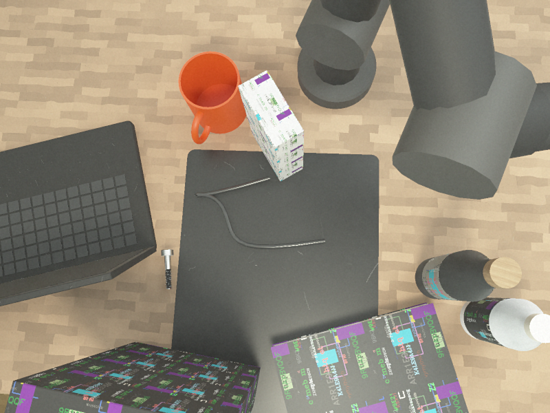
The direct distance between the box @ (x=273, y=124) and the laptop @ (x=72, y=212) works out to 14 in.
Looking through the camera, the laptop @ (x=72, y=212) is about 28 in away.
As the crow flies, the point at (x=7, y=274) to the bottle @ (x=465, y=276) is 25 in.
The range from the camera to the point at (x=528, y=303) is 21 in.
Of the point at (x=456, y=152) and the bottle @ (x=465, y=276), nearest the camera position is the point at (x=456, y=152).
